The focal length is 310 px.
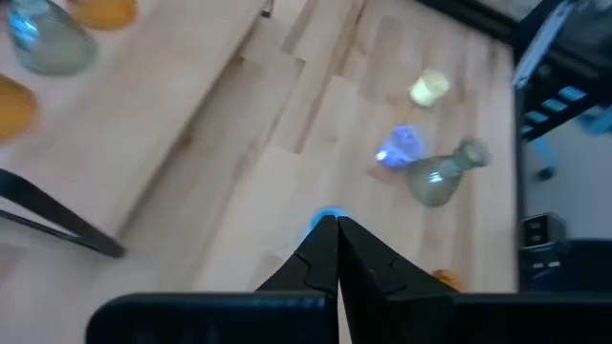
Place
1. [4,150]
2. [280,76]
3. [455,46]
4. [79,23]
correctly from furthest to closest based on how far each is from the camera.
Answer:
[455,46] → [280,76] → [79,23] → [4,150]

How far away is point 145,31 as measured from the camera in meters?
0.357

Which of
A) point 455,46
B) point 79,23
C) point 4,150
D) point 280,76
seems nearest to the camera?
point 4,150

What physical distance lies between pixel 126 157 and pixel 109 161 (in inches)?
0.57

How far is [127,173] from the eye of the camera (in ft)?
0.937

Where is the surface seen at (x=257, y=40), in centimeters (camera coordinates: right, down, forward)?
(-7.6, -20.2, 46.3)

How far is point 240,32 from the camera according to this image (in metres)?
0.398

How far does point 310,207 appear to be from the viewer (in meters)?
0.372

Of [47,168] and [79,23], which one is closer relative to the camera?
[47,168]

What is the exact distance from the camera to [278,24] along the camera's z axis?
49.2 cm

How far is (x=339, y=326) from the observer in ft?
1.065

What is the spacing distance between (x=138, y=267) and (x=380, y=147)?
32.4 centimetres

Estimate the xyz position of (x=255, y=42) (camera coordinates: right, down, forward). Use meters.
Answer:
(-0.079, -0.198, 0.460)

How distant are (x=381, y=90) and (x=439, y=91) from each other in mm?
92

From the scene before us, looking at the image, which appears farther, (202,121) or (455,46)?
(455,46)

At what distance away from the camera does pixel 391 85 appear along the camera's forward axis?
1.654 ft

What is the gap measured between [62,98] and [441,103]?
516mm

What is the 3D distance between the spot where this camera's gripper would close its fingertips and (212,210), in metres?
0.255

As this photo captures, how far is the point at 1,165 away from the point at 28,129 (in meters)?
0.038

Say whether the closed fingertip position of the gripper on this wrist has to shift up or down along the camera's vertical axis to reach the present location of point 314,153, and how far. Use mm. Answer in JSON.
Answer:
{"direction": "up", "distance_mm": 47}

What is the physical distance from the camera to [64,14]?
0.985 feet

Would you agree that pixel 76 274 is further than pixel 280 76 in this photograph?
No

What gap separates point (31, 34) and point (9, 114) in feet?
0.262

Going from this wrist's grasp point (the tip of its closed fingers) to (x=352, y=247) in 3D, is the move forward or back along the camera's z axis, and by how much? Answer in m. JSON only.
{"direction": "back", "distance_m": 0.029}

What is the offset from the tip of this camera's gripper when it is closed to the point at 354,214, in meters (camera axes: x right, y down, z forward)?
(0.047, 0.030, 0.275)

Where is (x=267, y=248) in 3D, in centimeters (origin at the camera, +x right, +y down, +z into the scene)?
(-4.5, 8.0, 33.7)

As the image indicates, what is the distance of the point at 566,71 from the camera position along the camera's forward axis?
26.31 inches
